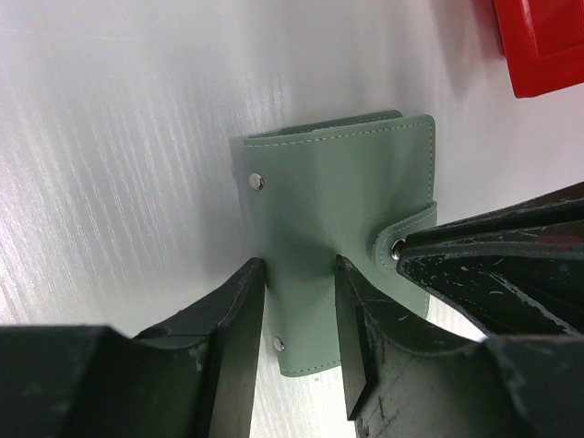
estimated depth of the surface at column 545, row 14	13.3 cm
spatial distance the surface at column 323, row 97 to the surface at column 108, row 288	11.0 cm
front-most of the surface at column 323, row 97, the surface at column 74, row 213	The surface at column 74, row 213
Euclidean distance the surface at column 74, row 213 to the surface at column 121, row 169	2.2 cm
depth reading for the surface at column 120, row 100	12.0 cm
